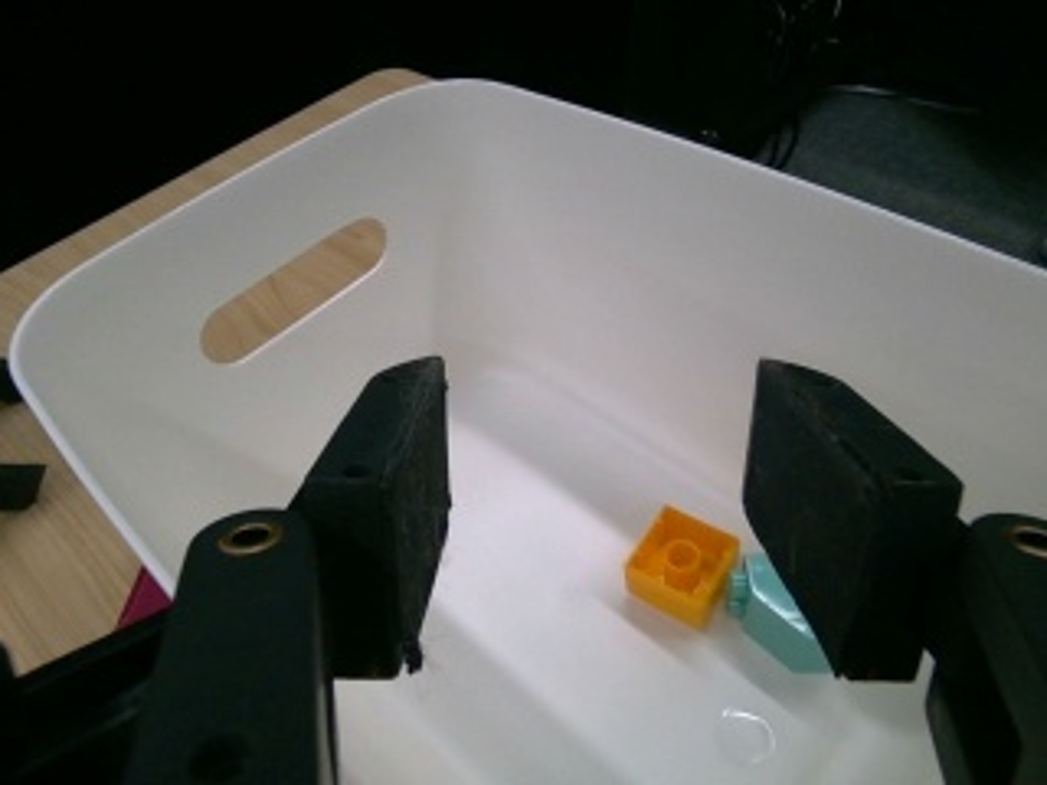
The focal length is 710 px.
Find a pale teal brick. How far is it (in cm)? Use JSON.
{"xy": [773, 619], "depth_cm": 23.5}
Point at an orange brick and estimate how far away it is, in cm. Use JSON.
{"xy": [682, 567], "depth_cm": 26.8}
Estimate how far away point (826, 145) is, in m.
1.640
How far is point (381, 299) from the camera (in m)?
0.296
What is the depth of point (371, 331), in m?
0.300
